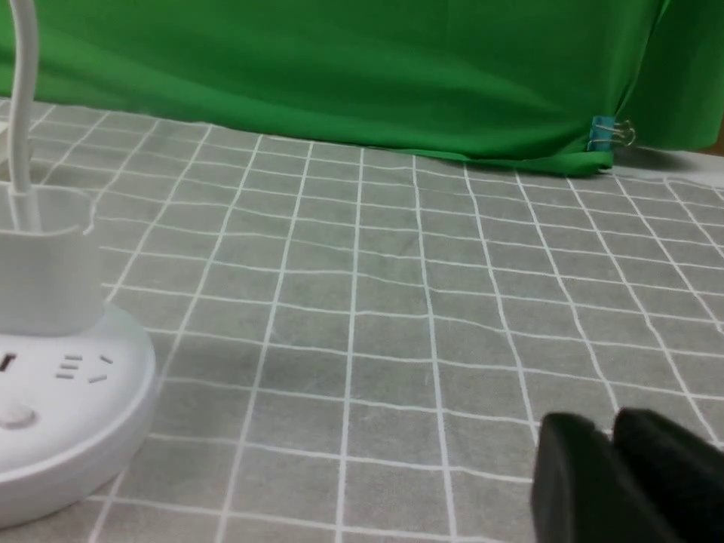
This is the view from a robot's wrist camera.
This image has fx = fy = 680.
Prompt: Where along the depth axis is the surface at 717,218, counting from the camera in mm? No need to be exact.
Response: about 594 mm

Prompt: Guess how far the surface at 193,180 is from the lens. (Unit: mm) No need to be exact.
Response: about 536 mm

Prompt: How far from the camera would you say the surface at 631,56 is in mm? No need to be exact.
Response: about 561 mm

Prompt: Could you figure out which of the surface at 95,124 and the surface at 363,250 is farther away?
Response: the surface at 95,124

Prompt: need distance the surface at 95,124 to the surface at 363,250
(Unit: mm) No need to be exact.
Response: about 293 mm

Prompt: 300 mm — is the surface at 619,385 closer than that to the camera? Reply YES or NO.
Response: NO

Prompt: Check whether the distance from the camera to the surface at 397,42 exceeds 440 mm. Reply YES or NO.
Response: YES

